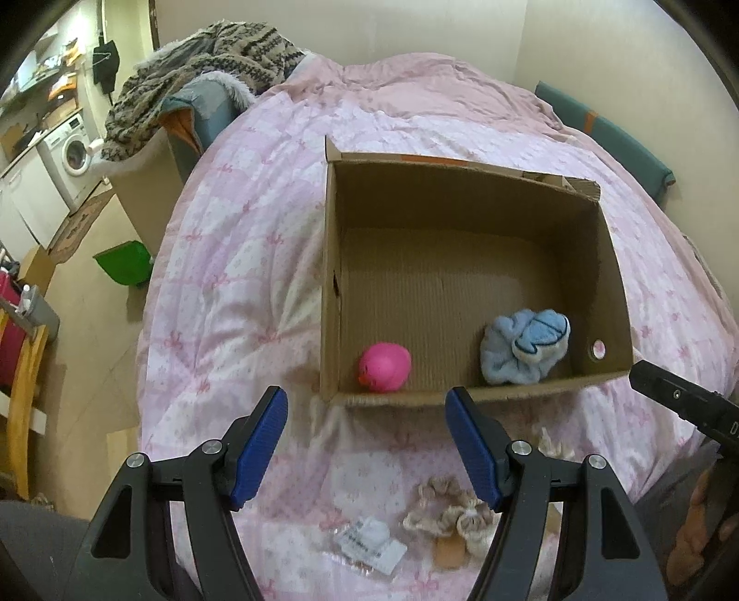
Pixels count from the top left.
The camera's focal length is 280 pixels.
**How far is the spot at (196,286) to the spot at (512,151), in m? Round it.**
Around 0.77 metres, point to point.

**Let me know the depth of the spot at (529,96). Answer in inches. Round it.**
The spot at (529,96) sits about 35 inches away.

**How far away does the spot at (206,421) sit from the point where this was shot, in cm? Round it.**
It's roughly 22 centimetres from the lens.

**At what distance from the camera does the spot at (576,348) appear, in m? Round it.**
Depth: 0.26 metres.

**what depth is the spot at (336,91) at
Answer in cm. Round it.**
Close to 75 centimetres.

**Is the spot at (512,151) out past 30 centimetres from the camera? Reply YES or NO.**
YES

